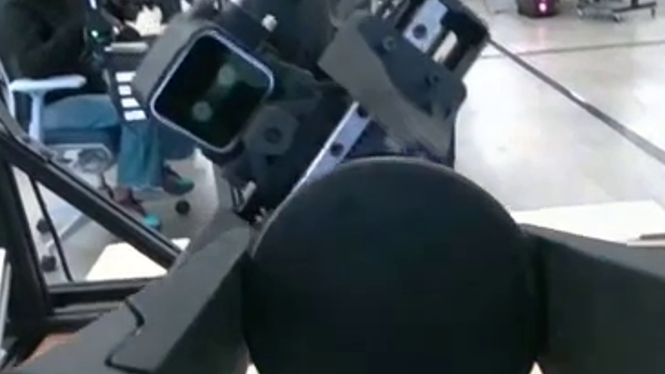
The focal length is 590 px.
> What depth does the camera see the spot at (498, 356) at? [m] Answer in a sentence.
In camera coordinates, the spot at (498, 356) has a depth of 0.089 m.
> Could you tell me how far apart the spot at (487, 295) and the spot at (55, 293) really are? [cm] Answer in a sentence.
The actual distance between the spot at (487, 295) and the spot at (55, 293) is close to 68.6 cm.
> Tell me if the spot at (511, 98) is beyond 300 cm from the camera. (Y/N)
Y
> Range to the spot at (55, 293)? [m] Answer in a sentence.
The z-distance from the camera to the spot at (55, 293) is 0.676 m.
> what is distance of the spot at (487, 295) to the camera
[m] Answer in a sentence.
Relative to the camera, the spot at (487, 295) sits at a depth of 0.088 m.
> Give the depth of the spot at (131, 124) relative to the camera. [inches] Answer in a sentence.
From where the picture was taken, the spot at (131, 124) is about 84.8 in away.
